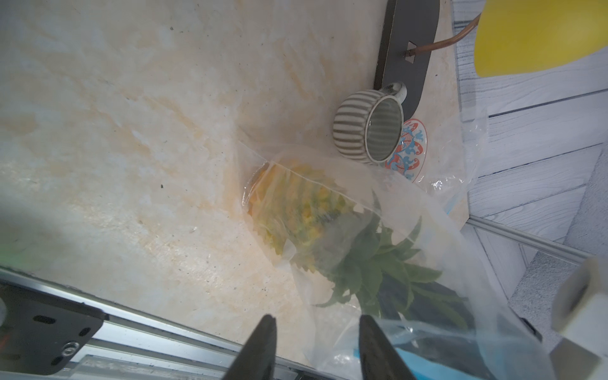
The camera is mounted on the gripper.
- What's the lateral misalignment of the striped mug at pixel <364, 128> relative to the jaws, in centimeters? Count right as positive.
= 7.1
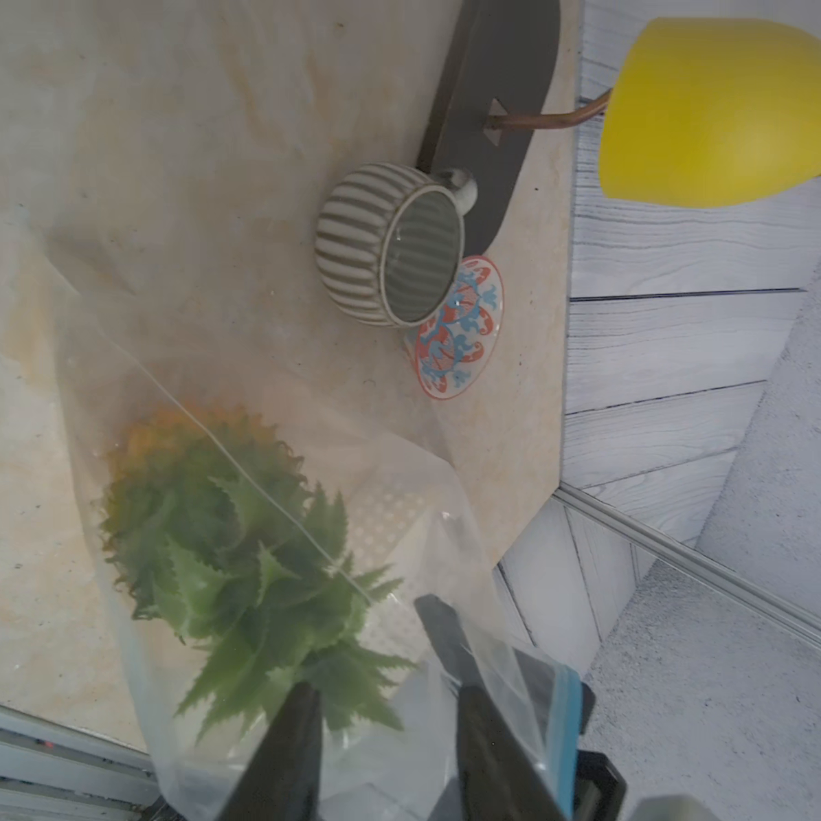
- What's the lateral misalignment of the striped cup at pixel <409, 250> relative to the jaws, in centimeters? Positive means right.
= 2.4
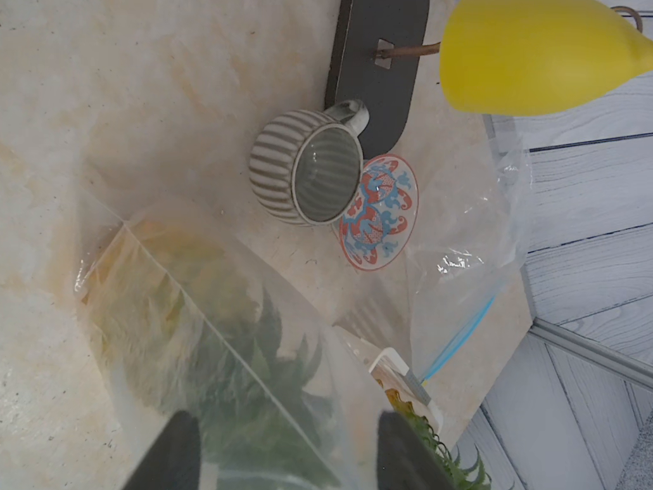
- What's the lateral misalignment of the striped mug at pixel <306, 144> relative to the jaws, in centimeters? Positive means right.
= 2.6
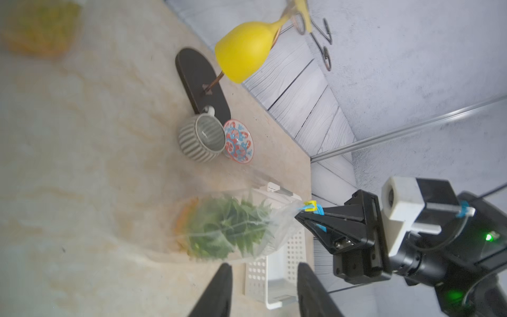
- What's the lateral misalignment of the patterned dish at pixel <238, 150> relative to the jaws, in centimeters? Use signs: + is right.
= -6.0
